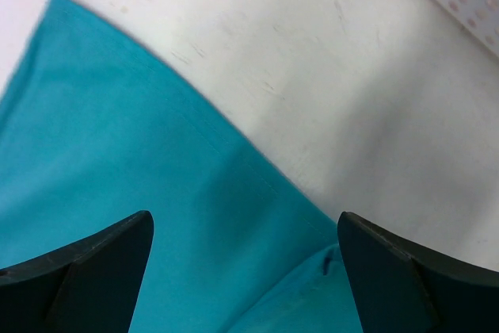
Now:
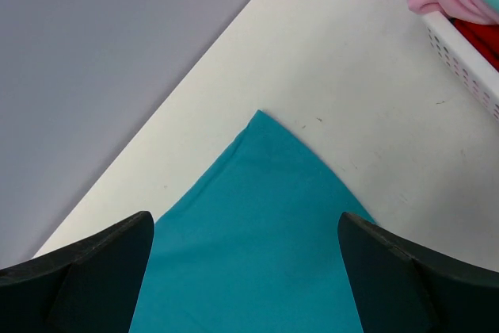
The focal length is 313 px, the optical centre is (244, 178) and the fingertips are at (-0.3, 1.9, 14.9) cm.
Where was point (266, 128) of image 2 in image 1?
[69, 18]
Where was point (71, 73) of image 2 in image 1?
out of view
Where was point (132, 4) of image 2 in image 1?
out of view
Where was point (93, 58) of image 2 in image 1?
out of view
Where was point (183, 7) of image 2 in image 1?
out of view
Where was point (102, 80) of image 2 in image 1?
out of view
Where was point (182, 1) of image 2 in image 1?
out of view
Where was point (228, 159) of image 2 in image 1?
[25, 80]
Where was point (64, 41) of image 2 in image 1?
out of view
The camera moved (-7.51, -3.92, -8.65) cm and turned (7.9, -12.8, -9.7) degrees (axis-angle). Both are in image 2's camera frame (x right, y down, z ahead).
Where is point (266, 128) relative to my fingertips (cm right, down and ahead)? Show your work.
Same point in image 1: (69, 18)
Lens distortion: small
With the camera's turn undone = (69, 18) rotated by (-7.9, 12.8, 9.7) degrees = (180, 62)
Parallax in x = 180 - 266 = -86 px
Pixels from centre = 180 - 244 = -64 px
Depth = (focal length · move right - pixels from centre · move ahead) / parallax = (313 · (-7.51) - (-64) · (-8.65)) / (-86) = (-2350.63 - 553.6) / (-86) = -2904.23 / (-86) = 33.8 cm
Right of the camera = (x - centre x) · depth / focal length = (266 - 244) · 33.8 / 313 = 2.4 cm
Down from the camera = (y - centre y) · depth / focal length = (128 - 178) · 33.8 / 313 = -5.4 cm
From the fingertips = (right, down, depth) - fingertips = (2.4, -5.4, 33.8) - (-0.3, 1.9, 14.9) = (2.7, -7.3, 18.9) cm
Between the fingers? no
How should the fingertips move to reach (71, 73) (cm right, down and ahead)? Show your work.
Same point in image 1: out of view, so can't triangulate
Depth ≈ 29.7 cm
Right of the camera ≈ -16.6 cm
Down from the camera ≈ -10.1 cm
From the fingertips = (right, down, depth) - fingertips = (-16.6, -10.1, 29.7) - (-0.3, 1.9, 14.9) = (-16.3, -12.0, 14.8) cm
Between the fingers? no
